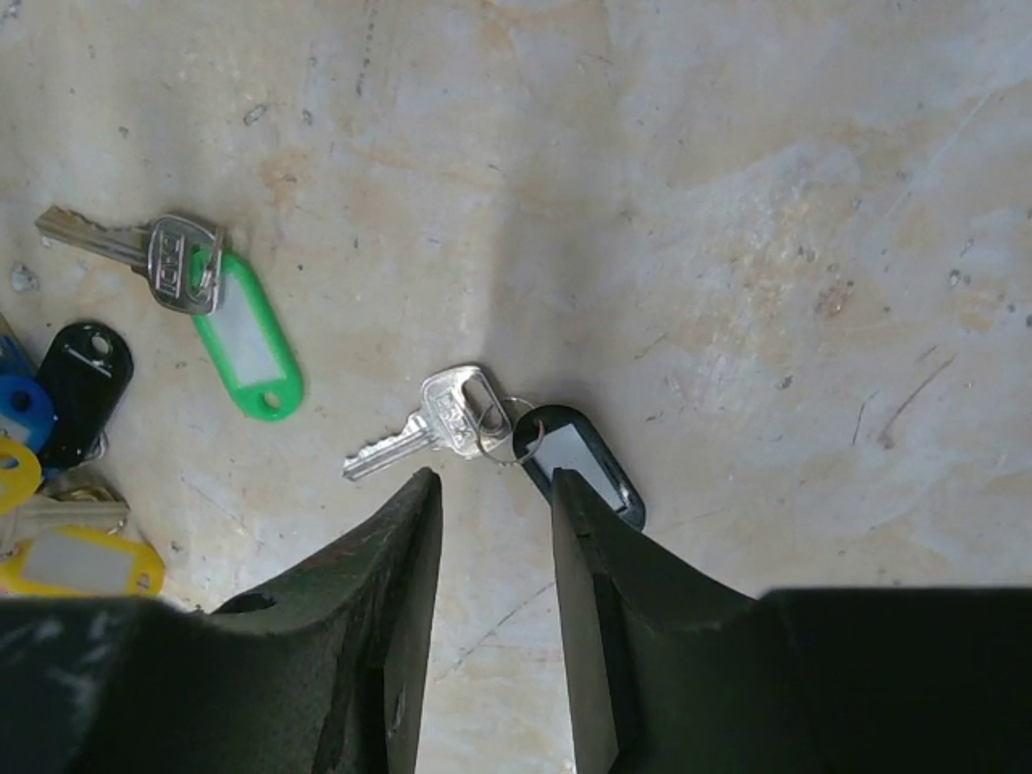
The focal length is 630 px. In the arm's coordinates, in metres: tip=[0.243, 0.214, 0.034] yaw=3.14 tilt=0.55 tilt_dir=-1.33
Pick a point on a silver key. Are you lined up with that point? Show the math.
Silver key: pixel (158, 249)
Going straight down, the gripper lands at: (512, 442)
Offset right in the image ≈ -0.091 m
Offset up in the image ≈ 0.048 m
Image right, in the arm's axes = (cos(yaw), sin(yaw)) = (cos(3.14), sin(3.14)) = (-1.000, 0.002)
Image up, in the arm's axes = (-sin(yaw), cos(yaw)) = (-0.002, -1.000)
Move = offset right * image right + offset up * image up = -0.091 * (-1.000, 0.002) + 0.048 * (-0.002, -1.000) = (0.091, -0.048) m
Goal = tip + move = (0.243, 0.214) + (0.091, -0.048) = (0.334, 0.166) m
Length of the move = sqrt(0.091^2 + (-0.048)^2) = 0.103 m
Lined up (within 0.02 m)? 0.103 >= 0.02, so no
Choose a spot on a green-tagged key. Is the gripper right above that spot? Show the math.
Green-tagged key: pixel (242, 334)
Going straight down, the gripper lands at: (512, 442)
Offset right in the image ≈ -0.072 m
Offset up in the image ≈ 0.026 m
Image right, in the arm's axes = (cos(yaw), sin(yaw)) = (cos(3.14), sin(3.14)) = (-1.000, 0.002)
Image up, in the arm's axes = (-sin(yaw), cos(yaw)) = (-0.002, -1.000)
Move = offset right * image right + offset up * image up = -0.072 * (-1.000, 0.002) + 0.026 * (-0.002, -1.000) = (0.072, -0.026) m
Goal = tip + move = (0.243, 0.214) + (0.072, -0.026) = (0.315, 0.188) m
Length of the move = sqrt(0.072^2 + (-0.026)^2) = 0.077 m
Lined up (within 0.02 m)? 0.077 >= 0.02, so no
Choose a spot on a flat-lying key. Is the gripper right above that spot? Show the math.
Flat-lying key: pixel (445, 420)
Going straight down, the gripper lands at: (512, 442)
Offset right in the image ≈ -0.018 m
Offset up in the image ≈ 0.004 m
Image right, in the arm's axes = (cos(yaw), sin(yaw)) = (cos(3.14), sin(3.14)) = (-1.000, 0.002)
Image up, in the arm's axes = (-sin(yaw), cos(yaw)) = (-0.002, -1.000)
Move = offset right * image right + offset up * image up = -0.018 * (-1.000, 0.002) + 0.004 * (-0.002, -1.000) = (0.018, -0.004) m
Goal = tip + move = (0.243, 0.214) + (0.018, -0.004) = (0.261, 0.210) m
Length of the move = sqrt(0.018^2 + (-0.004)^2) = 0.018 m
Lined up (within 0.02 m)? 0.018 < 0.02, so yes
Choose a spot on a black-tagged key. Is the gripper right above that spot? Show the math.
Black-tagged key: pixel (84, 374)
Going straight down, the gripper lands at: (512, 442)
Offset right in the image ≈ -0.122 m
Offset up in the image ≈ 0.013 m
Image right, in the arm's axes = (cos(yaw), sin(yaw)) = (cos(3.14), sin(3.14)) = (-1.000, 0.002)
Image up, in the arm's axes = (-sin(yaw), cos(yaw)) = (-0.002, -1.000)
Move = offset right * image right + offset up * image up = -0.122 * (-1.000, 0.002) + 0.013 * (-0.002, -1.000) = (0.122, -0.013) m
Goal = tip + move = (0.243, 0.214) + (0.122, -0.013) = (0.365, 0.201) m
Length of the move = sqrt(0.122^2 + (-0.013)^2) = 0.123 m
Lined up (within 0.02 m)? 0.123 >= 0.02, so no
